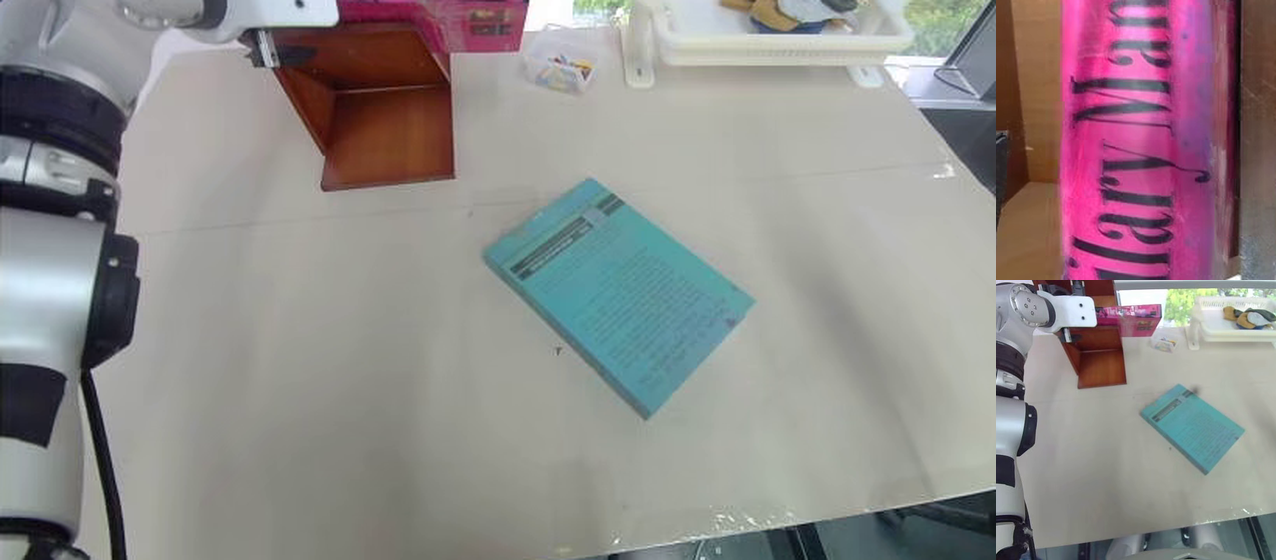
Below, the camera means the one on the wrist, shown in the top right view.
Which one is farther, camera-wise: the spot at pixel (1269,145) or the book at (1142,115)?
The spot at pixel (1269,145), by depth.
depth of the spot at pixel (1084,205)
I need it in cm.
It's about 8.3 centimeters away.
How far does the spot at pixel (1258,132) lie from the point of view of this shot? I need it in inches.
Around 4.2 inches.
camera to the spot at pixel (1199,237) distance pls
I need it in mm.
I'd say 82 millimeters.
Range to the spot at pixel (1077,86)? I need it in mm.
The spot at pixel (1077,86) sits about 81 millimeters away.
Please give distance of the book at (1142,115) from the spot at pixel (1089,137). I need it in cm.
1.0 centimeters or so.
